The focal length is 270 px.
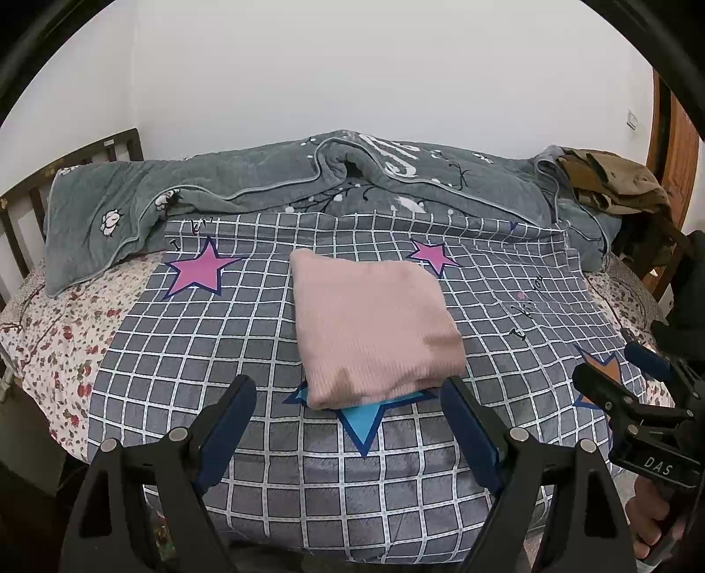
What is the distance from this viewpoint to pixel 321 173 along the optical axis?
0.558 m

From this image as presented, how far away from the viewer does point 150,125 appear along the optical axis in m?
0.691

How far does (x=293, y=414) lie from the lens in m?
0.280

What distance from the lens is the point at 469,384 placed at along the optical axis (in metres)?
0.309

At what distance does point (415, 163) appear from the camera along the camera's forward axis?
631 mm

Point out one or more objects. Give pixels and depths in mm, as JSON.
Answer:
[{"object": "checked sheet", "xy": [185, 353], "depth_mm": 322}, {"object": "folded pink garment", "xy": [375, 326], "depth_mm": 313}]

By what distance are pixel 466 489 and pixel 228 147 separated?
3.771 feet

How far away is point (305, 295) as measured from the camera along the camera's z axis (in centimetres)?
35.8

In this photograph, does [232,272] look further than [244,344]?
Yes

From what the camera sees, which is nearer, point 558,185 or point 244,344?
point 244,344

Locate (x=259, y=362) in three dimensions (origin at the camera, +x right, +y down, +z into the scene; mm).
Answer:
(-112, 72, 326)

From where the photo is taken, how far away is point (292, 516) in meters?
0.209

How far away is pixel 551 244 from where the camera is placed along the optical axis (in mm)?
571

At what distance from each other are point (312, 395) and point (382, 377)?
2.92 inches

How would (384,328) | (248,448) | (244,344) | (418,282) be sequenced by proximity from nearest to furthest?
(248,448), (384,328), (244,344), (418,282)

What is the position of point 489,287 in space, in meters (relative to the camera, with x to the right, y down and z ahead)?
(0.276, -0.036, 0.478)

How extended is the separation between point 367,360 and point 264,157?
0.586m

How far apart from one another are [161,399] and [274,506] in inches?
7.50
